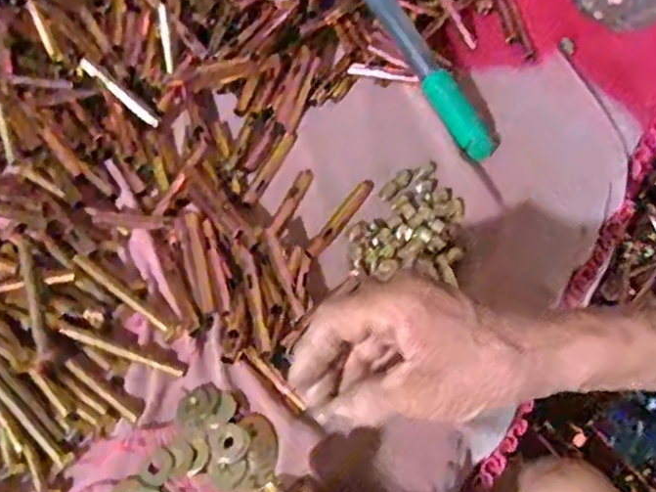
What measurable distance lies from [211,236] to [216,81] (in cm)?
18.1

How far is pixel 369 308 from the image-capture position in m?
0.356

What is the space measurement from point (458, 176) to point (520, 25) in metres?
0.212

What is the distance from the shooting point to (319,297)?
1.770 ft

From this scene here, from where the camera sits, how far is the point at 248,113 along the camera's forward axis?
24.60 inches

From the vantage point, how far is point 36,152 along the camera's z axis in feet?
1.947

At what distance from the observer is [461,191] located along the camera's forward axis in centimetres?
58.6

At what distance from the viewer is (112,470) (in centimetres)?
46.3

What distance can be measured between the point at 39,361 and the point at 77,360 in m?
0.025

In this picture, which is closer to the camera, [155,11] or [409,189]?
[409,189]

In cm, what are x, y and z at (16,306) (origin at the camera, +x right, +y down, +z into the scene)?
(-23.3, 4.6, 52.9)

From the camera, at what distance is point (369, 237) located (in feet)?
1.840

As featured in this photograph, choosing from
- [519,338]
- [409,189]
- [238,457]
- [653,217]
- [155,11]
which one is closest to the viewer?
[519,338]

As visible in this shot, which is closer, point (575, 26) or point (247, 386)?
point (247, 386)

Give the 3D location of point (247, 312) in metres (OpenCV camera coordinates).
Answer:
(-0.058, 0.049, 0.507)

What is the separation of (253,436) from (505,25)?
47.2cm

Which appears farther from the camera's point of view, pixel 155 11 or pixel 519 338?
pixel 155 11

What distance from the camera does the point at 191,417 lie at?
481mm

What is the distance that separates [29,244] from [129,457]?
0.648 ft

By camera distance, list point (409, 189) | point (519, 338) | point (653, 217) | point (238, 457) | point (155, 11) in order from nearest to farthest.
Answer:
point (519, 338) → point (238, 457) → point (409, 189) → point (155, 11) → point (653, 217)

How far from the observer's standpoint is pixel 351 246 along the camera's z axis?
0.558 meters

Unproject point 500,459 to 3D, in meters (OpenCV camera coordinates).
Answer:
(0.135, 0.168, 0.538)

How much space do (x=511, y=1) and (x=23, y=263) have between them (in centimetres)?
52.6
